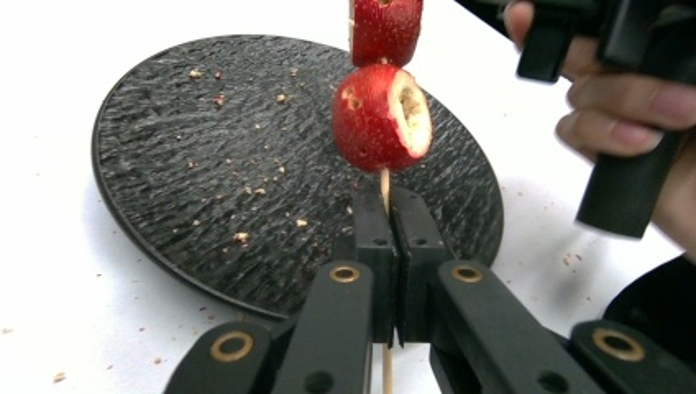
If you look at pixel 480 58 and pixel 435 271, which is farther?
pixel 480 58

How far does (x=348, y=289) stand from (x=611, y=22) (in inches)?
4.70

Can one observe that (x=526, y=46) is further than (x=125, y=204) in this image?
Yes

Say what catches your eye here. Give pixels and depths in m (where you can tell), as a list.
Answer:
- bamboo skewer (383, 187)
- black plate (206, 164): 0.168 m

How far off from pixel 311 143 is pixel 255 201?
5.6 cm

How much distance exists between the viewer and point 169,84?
0.616ft

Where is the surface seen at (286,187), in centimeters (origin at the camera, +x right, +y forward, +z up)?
(-3.1, 17.7, 0.5)

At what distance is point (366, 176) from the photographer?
20.1cm

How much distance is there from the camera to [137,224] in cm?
12.6

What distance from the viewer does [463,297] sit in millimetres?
64

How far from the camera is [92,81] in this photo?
0.198 metres

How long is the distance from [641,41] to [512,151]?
179 millimetres

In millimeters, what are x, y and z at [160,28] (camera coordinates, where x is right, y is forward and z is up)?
(-134, 251, 120)

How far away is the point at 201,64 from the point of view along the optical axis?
0.207 m

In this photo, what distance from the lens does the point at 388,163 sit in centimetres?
9.1

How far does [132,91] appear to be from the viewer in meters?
0.171

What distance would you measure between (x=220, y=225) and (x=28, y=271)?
67 millimetres

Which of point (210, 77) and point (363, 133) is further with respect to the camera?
point (210, 77)
